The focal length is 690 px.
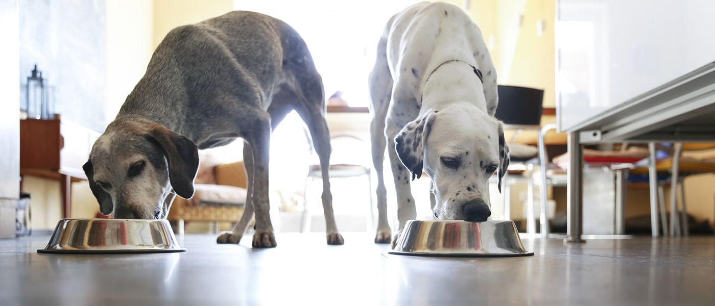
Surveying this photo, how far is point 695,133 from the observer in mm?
3160

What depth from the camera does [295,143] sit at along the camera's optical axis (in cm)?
1085

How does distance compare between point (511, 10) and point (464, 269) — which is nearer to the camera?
point (464, 269)

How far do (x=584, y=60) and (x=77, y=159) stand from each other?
417 cm

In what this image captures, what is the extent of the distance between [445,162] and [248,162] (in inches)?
65.9

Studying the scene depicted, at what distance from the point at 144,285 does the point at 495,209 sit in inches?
371

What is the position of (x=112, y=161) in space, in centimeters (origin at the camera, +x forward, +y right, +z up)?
(226, -81, -3)

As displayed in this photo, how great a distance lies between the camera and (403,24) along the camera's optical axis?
303 centimetres

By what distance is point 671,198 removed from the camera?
6285mm

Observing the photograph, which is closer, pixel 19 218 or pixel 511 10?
pixel 19 218

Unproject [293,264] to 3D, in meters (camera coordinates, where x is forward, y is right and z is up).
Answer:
(1.62, -0.15, -0.26)

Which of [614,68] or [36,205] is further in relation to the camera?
[36,205]

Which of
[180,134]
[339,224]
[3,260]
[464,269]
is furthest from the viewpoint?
[339,224]

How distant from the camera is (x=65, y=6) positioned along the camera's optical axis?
6719 mm

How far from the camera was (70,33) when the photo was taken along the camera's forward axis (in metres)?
6.82

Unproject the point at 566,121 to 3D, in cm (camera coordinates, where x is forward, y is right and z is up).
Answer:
(335, 102, 15)

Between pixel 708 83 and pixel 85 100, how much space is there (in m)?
6.36

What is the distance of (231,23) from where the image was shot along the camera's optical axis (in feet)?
10.2

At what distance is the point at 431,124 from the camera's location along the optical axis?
229 cm

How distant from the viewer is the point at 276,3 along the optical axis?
11555 millimetres

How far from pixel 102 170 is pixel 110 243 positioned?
0.31 m

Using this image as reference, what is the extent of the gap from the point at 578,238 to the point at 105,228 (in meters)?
2.24

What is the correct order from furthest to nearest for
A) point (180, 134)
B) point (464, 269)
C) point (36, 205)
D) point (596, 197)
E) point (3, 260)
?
point (596, 197)
point (36, 205)
point (180, 134)
point (3, 260)
point (464, 269)
